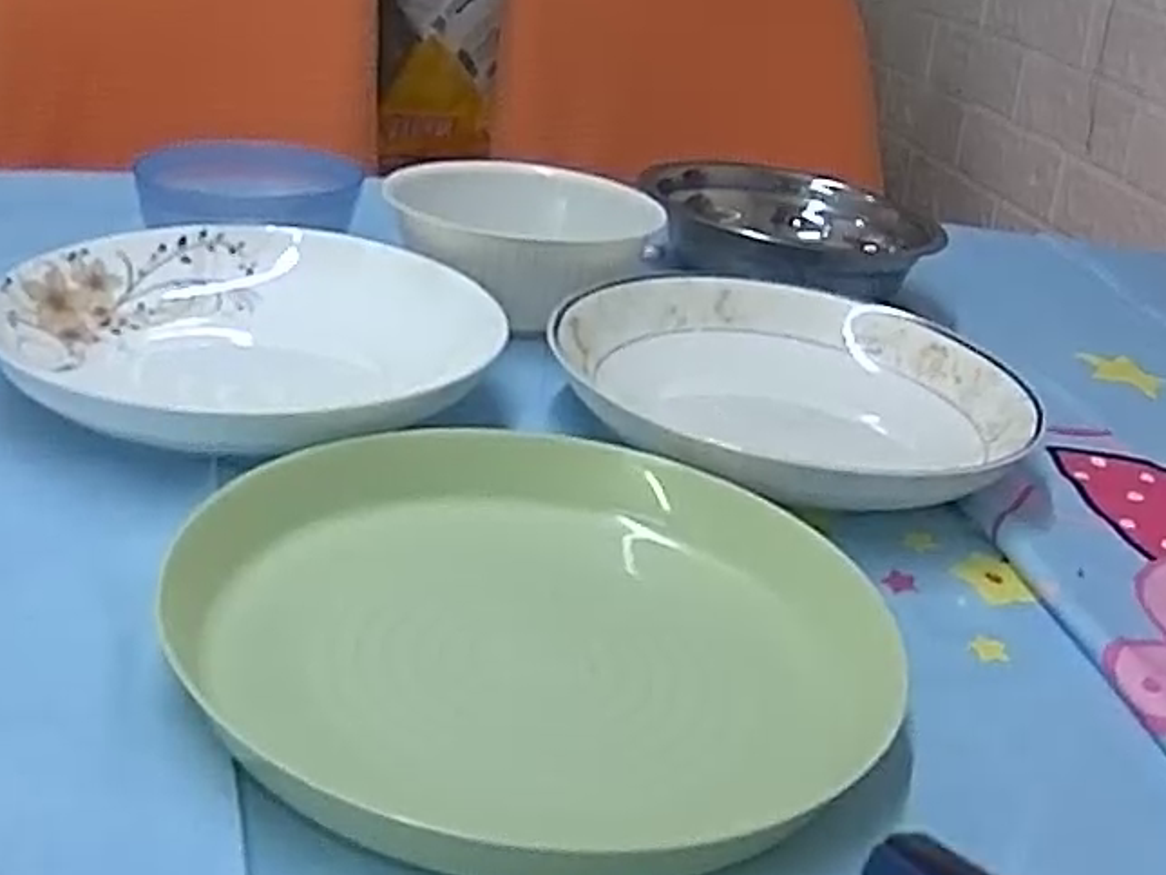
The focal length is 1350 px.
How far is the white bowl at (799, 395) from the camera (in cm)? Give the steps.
Actual size ≈ 17.0 cm
Opposite edges: (551, 339), (1031, 449)
Apparent size = sqrt((1031 - 551)^2 + (449 - 339)^2) = 492 px
Depth = focal length * actual size / apparent size = 1350 * 17.0 / 492 = 46.6 cm
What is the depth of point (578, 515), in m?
0.389
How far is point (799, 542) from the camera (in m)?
0.359
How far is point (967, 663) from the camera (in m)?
0.344
